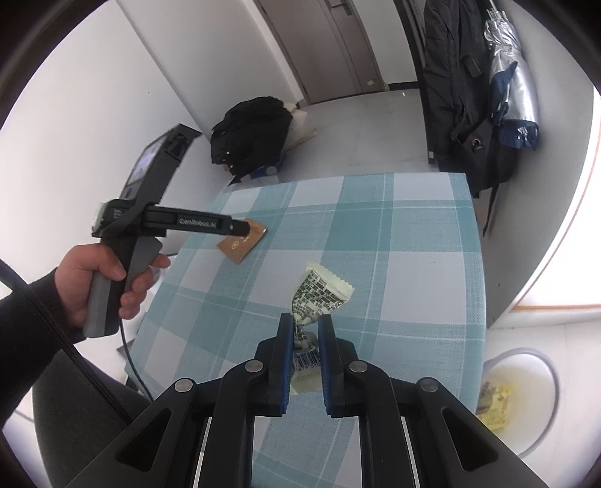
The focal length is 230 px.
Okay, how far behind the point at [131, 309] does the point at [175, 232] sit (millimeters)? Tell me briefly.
It's 857 mm deeper.
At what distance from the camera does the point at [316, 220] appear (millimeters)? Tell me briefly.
It's 286 mm away.
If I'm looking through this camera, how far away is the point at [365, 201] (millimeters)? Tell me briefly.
Roughly 272 mm from the viewpoint.
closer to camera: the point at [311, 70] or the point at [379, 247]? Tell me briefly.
The point at [379, 247], I think.
